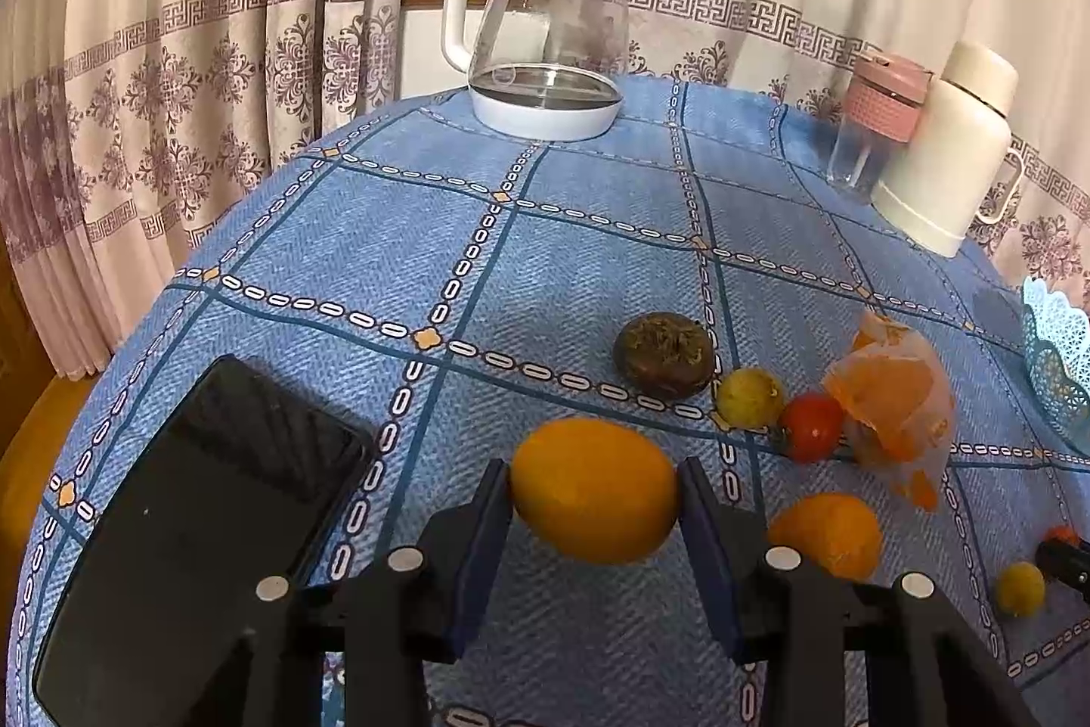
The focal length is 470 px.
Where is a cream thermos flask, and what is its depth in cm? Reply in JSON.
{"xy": [932, 187], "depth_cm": 37.6}
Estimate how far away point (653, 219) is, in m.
0.291
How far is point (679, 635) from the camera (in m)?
0.117
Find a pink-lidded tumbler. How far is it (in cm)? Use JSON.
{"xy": [886, 92], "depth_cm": 33.9}
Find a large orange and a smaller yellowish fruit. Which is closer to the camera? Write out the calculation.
Large orange: pixel (592, 485), depth ≈ 10.4 cm
Smaller yellowish fruit: pixel (751, 399), depth ≈ 17.3 cm
Depths: 10.4 < 17.3
Closer to the camera: large orange
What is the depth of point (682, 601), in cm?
12.5
